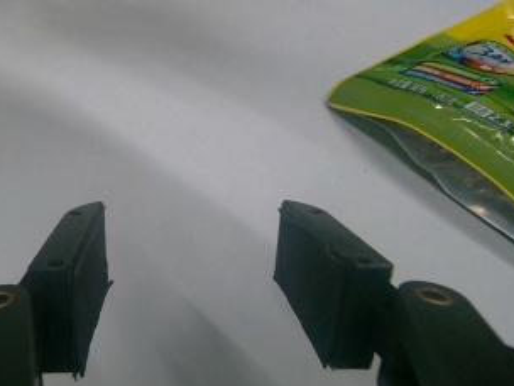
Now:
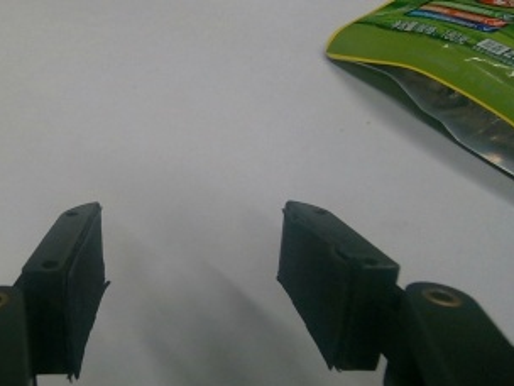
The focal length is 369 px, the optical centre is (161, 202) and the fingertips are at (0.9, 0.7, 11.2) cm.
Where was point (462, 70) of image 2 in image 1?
[451, 129]
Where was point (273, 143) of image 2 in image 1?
[276, 184]
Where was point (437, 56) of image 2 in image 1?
[428, 114]
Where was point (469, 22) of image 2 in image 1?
[458, 85]
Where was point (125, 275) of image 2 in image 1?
[129, 284]
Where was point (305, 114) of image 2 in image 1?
[306, 159]
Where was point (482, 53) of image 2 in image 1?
[469, 114]
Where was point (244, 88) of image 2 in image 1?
[251, 131]
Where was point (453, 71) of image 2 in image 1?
[443, 130]
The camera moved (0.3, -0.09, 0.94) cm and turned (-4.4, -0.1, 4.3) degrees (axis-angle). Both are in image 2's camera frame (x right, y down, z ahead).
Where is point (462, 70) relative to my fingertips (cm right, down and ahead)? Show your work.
In image 1: (451, 129)
Lens distortion: small
Corrected for the turn = (451, 129) rotated by (4.4, 0.1, -4.3) degrees = (451, 77)
Parallax in x = 451 - 462 = -11 px
Pixels from centre = 451 - 161 = 290 px
Depth = (focal length * move right - pixels from centre * move ahead) / parallax = (369 * 0.3 - 290 * 0.94) / (-11) = (110.7 - 272.6) / (-11) = -161.9 / (-11) = 14.7 cm
Right of the camera = (x - centre x) * depth / focal length = (462 - 161) * 14.7 / 369 = 12.0 cm
Down from the camera = (y - centre y) * depth / focal length = (70 - 202) * 14.7 / 369 = -5.3 cm
Offset = (right, down, depth) - fingertips = (12.0, -5.3, 14.7) - (0.9, 0.7, 11.2) = (11.1, -6.0, 3.5) cm
Is that point where the fingertips would close? no
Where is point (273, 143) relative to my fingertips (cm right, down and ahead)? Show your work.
In image 1: (276, 184)
Lens distortion: small
Corrected for the turn = (276, 184) rotated by (4.4, 0.1, -4.3) degrees = (275, 147)
Parallax in y = 147 - 143 = 4 px, too small to triangulate
Estimated depth ≈ 15.7 cm
Right of the camera = (x - centre x) * depth / focal length = (273 - 161) * 15.7 / 369 = 4.8 cm
Down from the camera = (y - centre y) * depth / focal length = (143 - 202) * 15.7 / 369 = -2.5 cm
Offset = (right, down, depth) - fingertips = (4.8, -2.5, 15.7) - (0.9, 0.7, 11.2) = (3.9, -3.2, 4.5) cm
Is that point where the fingertips would close? no
